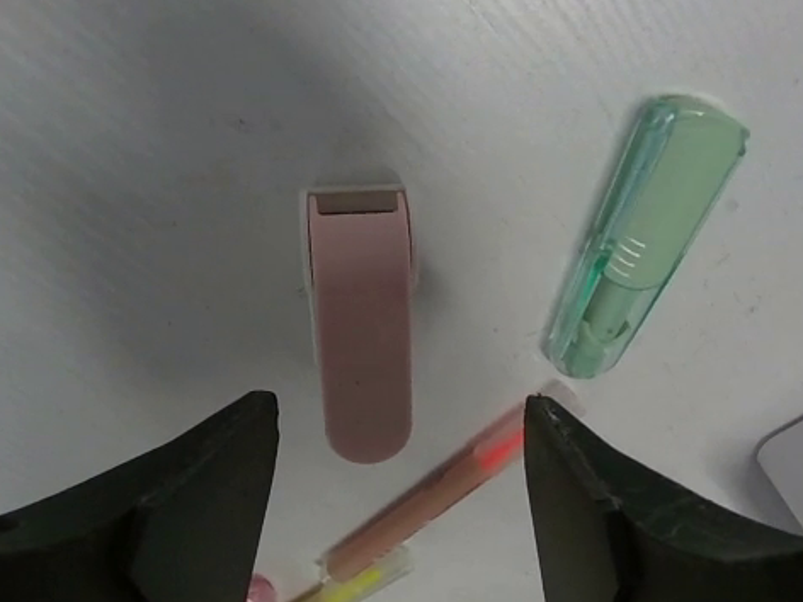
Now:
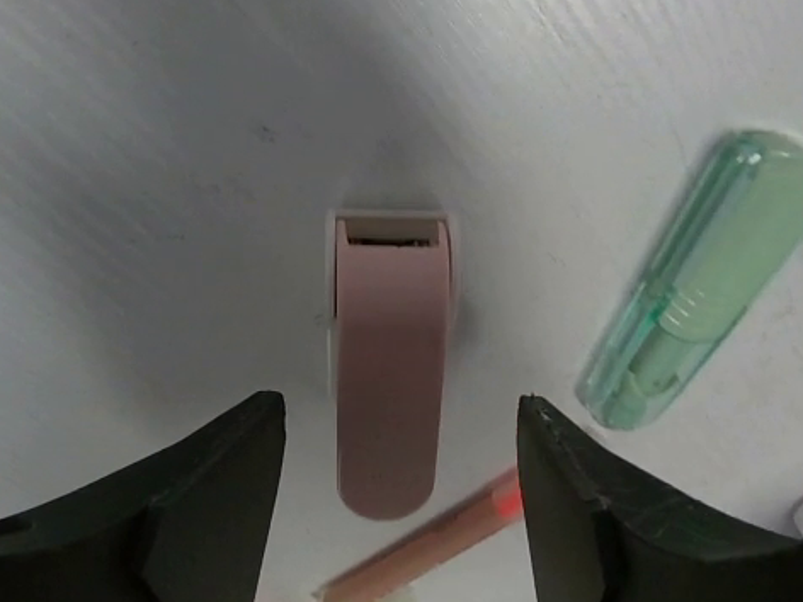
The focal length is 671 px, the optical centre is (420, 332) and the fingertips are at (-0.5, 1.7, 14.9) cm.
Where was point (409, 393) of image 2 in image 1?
[381, 344]
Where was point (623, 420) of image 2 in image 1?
[584, 369]
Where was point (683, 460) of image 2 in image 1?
[646, 405]
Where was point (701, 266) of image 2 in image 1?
[636, 219]
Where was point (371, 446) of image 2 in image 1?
[352, 395]
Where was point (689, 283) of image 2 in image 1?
[627, 235]
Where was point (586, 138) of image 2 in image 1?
[522, 112]
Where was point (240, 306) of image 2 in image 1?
[229, 283]
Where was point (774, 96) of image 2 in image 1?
[684, 63]
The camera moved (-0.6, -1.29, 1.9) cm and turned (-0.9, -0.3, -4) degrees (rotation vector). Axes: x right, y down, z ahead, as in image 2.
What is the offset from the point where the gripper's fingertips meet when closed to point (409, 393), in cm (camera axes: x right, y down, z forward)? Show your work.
In image 1: (381, 344)
Lens distortion: small
With the camera's turn undone = (381, 344) rotated by (0.9, 0.3, 4) degrees = (384, 331)
Shift in y = 331 - 393 = -62 px
Pixels from centre = 331 - 332 = -1 px
Depth = (focal length · move down - pixels from centre · move ahead) / shift = (671 · (-1.29) - (-1) · 1.9) / (-62) = (-865.59 - (-1.9)) / (-62) = -863.69 / (-62) = 13.9 cm
Right of the camera = (x - centre x) · depth / focal length = (409 - 420) · 13.9 / 671 = -0.2 cm
Down from the camera = (y - centre y) · depth / focal length = (393 - 332) · 13.9 / 671 = 1.3 cm
From the fingertips = (right, down, depth) - fingertips = (-0.2, 1.3, 13.9) - (-0.5, 1.7, 14.9) = (0.3, -0.4, -1.0) cm
Between the fingers? maybe
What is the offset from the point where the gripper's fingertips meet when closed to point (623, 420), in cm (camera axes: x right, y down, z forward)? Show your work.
In image 1: (584, 369)
Lens distortion: small
With the camera's turn undone = (584, 369) rotated by (0.9, 0.3, 4) degrees = (585, 370)
Shift in y = 370 - 420 = -50 px
Pixels from centre = 370 - 332 = 38 px
Depth = (focal length · move down - pixels from centre · move ahead) / shift = (671 · (-1.29) - 38 · 1.9) / (-50) = (-865.59 - 72.2) / (-50) = -937.79 / (-50) = 18.8 cm
Right of the camera = (x - centre x) · depth / focal length = (623 - 420) · 18.8 / 671 = 5.7 cm
Down from the camera = (y - centre y) · depth / focal length = (420 - 332) · 18.8 / 671 = 2.5 cm
From the fingertips = (right, down, depth) - fingertips = (5.7, 2.5, 18.8) - (-0.5, 1.7, 14.9) = (6.2, 0.8, 3.9) cm
Between the fingers? no
